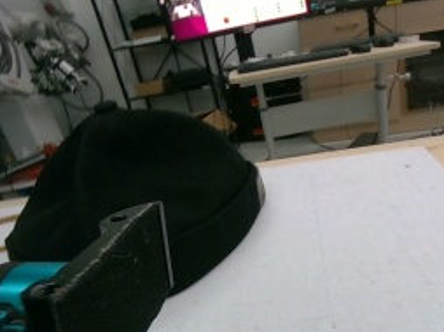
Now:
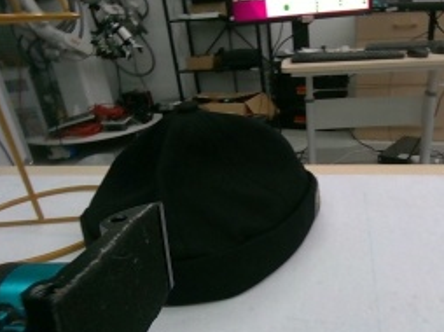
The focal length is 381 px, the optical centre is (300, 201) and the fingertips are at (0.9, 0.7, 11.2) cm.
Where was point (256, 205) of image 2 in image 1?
[191, 197]
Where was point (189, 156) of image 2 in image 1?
[112, 156]
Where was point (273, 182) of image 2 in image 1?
[208, 173]
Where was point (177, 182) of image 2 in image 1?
[101, 185]
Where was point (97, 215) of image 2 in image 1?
[22, 235]
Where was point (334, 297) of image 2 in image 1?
[282, 277]
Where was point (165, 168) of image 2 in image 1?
[84, 170]
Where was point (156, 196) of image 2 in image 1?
[78, 202]
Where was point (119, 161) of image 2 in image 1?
[42, 175]
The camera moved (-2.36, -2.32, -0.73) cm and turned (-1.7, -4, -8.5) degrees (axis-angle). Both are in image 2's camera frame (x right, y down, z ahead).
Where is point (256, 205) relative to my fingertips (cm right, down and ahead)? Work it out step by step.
Match in image 1: (191, 197)
Lens distortion: small
Corrected for the turn = (191, 197) rotated by (1.7, 4, 8.5) degrees = (222, 172)
Disparity in x = 222 - 256 = -34 px
Pixels from centre = 222 - 300 = -78 px
Depth = (focal length * move right - pixels from centre * move ahead) / disparity = (381 * (-2.36) - (-78) * (-0.73)) / (-34) = (-899.16 - 56.94) / (-34) = -956.1 / (-34) = 28.1 cm
Right of the camera = (x - centre x) * depth / focal length = (256 - 300) * 28.1 / 381 = -3.2 cm
Down from the camera = (y - centre y) * depth / focal length = (205 - 201) * 28.1 / 381 = 0.3 cm
Offset = (right, down, depth) - fingertips = (-3.2, 0.3, 28.1) - (0.9, 0.7, 11.2) = (-4.1, -0.4, 16.9) cm
Would the fingertips close on that exact spot? no
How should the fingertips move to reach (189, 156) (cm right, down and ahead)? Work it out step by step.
Match in image 1: (112, 156)
Lens distortion: small
Corrected for the turn = (112, 156) rotated by (1.7, 4, 8.5) degrees = (152, 121)
Disparity in x = 152 - 189 = -37 px
Pixels from centre = 152 - 300 = -148 px
Depth = (focal length * move right - pixels from centre * move ahead) / disparity = (381 * (-2.36) - (-148) * (-0.73)) / (-37) = (-899.16 - 108.04) / (-37) = -1007.2 / (-37) = 27.2 cm
Right of the camera = (x - centre x) * depth / focal length = (189 - 300) * 27.2 / 381 = -7.9 cm
Down from the camera = (y - centre y) * depth / focal length = (156 - 201) * 27.2 / 381 = -3.2 cm
Offset = (right, down, depth) - fingertips = (-7.9, -3.2, 27.2) - (0.9, 0.7, 11.2) = (-8.8, -3.9, 16.0) cm
Would the fingertips close on that exact spot? no
